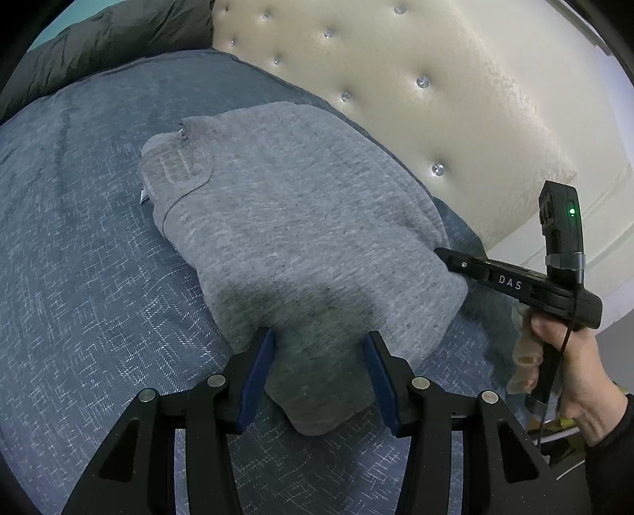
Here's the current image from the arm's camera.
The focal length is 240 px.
distance from camera to point (468, 298) ... 23 cm
depth to point (417, 154) ... 32 cm
point (277, 377) depth from viewpoint ... 12 cm
lens-to-point (320, 63) distance ... 32 cm
camera range to point (358, 82) ... 31 cm
point (293, 350) camera depth ... 12 cm
